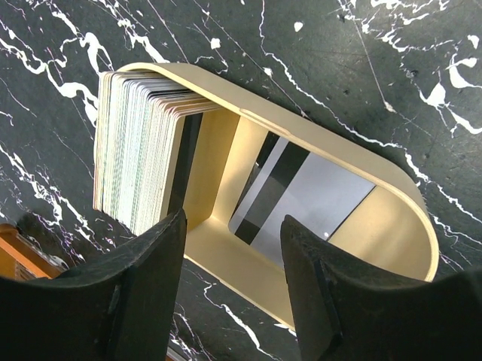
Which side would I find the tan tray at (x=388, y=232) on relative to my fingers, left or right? right
